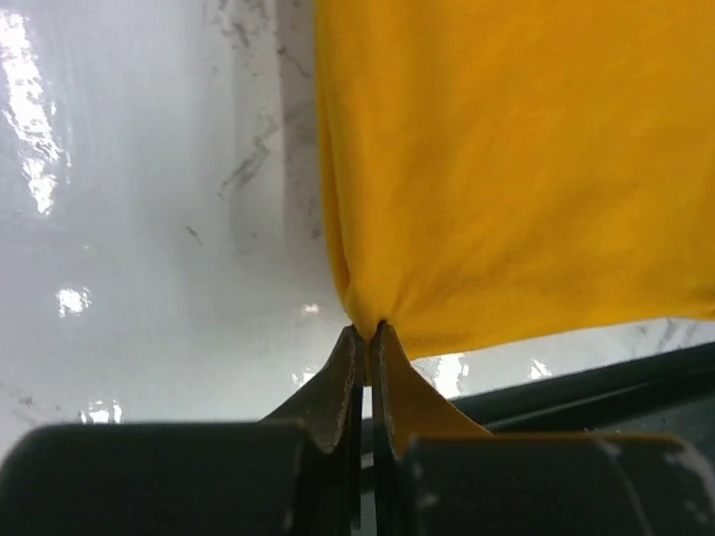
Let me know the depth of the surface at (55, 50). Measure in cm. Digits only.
11.1
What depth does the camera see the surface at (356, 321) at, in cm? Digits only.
15.2
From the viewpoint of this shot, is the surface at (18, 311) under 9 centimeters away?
no
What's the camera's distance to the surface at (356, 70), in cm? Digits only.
12.7
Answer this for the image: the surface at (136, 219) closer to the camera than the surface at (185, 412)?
yes
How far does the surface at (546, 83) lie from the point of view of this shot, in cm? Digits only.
14.6
